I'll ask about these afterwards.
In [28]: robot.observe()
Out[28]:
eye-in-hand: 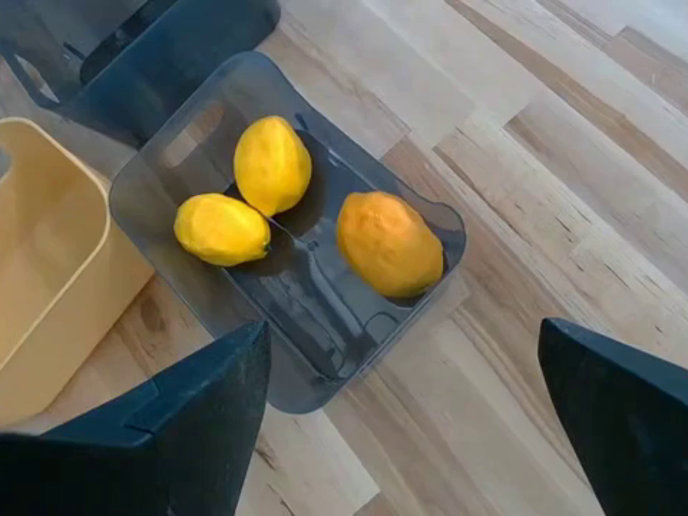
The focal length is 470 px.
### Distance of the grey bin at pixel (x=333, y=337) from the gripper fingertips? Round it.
22 centimetres

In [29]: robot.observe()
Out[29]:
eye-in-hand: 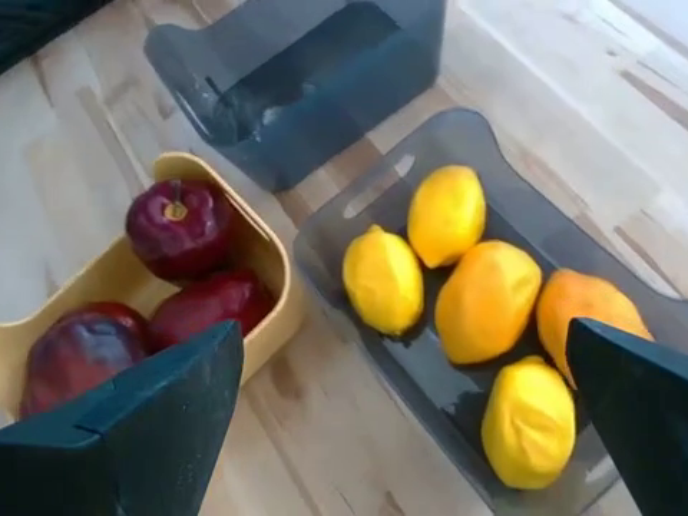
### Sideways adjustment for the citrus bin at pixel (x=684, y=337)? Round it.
14 centimetres to the right

